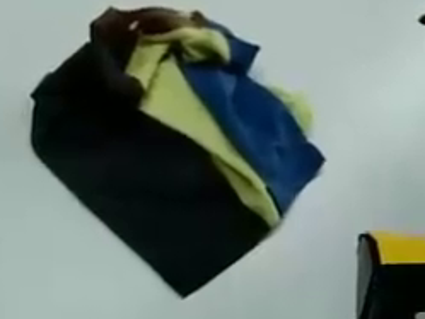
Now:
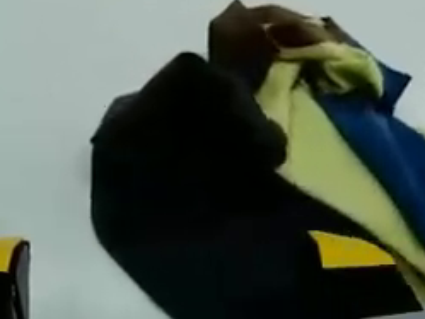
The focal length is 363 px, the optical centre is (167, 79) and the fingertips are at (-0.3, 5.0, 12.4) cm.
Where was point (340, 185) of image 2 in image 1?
[185, 118]
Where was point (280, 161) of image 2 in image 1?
[137, 105]
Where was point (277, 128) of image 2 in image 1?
[137, 85]
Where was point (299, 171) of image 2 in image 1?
[159, 111]
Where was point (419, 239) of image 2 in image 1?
[242, 156]
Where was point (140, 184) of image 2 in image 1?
[60, 122]
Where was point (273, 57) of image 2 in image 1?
[137, 40]
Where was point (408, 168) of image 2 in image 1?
[239, 109]
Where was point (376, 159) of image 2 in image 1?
[214, 103]
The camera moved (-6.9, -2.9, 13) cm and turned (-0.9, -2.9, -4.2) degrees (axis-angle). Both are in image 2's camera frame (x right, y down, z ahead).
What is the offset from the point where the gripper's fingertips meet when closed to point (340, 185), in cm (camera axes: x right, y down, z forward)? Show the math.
Match in image 1: (185, 118)
Lens distortion: too large to triangulate
Depth by eye ≈ 17.9 cm
Right of the camera ≈ 9.6 cm
Down from the camera ≈ 5.9 cm
Offset = (right, down, depth) - fingertips = (9.6, 5.9, 17.9) - (-0.3, 5.0, 12.4) = (9.9, 0.9, 5.5) cm
Between the fingers? no
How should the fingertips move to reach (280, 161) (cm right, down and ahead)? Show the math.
Match in image 1: (137, 105)
Lens distortion: small
Without the rotation = (137, 105) rotated by (0.9, 2.9, 4.2) degrees = (154, 98)
Shift in x = 154 - 280 = -126 px
Pixels from centre = 154 - 167 = -13 px
Depth = (focal length · move right - pixels from centre · move ahead) / shift = (363 · (-6.9) - (-13) · 13) / (-126) = (-2504.7 - (-169)) / (-126) = -2335.7 / (-126) = 18.5 cm
Right of the camera ≈ 6.1 cm
Down from the camera ≈ 4.4 cm
Offset = (right, down, depth) - fingertips = (6.1, 4.4, 18.5) - (-0.3, 5.0, 12.4) = (6.4, -0.6, 6.1) cm
Between the fingers? no
